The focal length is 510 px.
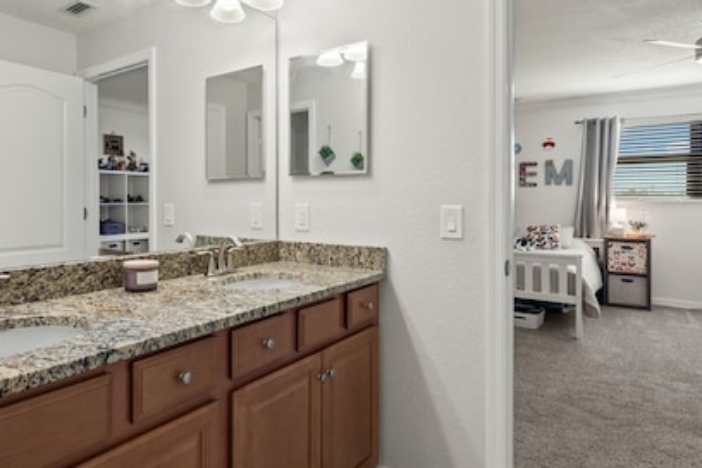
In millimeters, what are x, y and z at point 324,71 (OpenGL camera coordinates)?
(-129, 726, -2231)

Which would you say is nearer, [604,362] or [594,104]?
[604,362]

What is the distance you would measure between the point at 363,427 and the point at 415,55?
147 centimetres

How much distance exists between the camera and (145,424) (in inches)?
42.6

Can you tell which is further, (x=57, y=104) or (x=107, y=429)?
(x=57, y=104)

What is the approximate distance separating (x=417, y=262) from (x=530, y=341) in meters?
2.77

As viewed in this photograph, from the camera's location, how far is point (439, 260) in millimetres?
2028

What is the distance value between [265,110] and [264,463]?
5.08ft

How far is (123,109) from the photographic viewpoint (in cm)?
173

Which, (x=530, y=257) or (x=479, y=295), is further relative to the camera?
(x=530, y=257)

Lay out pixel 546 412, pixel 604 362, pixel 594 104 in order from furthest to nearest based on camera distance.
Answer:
pixel 594 104 → pixel 604 362 → pixel 546 412

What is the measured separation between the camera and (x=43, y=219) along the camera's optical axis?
4.82ft

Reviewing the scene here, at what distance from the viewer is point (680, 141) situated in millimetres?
6191

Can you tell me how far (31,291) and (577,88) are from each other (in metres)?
6.13

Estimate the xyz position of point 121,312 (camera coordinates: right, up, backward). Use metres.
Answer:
(-0.62, -0.21, -1.30)

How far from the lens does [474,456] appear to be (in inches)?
79.0

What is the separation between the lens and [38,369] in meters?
0.83

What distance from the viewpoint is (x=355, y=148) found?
219 cm

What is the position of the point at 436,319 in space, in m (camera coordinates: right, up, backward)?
(0.31, -0.33, -2.05)

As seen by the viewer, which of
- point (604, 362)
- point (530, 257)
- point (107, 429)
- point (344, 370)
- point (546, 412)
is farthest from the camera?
point (530, 257)

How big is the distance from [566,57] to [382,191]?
11.4 ft

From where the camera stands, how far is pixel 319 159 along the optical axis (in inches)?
89.6

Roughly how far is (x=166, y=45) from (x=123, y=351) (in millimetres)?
1375
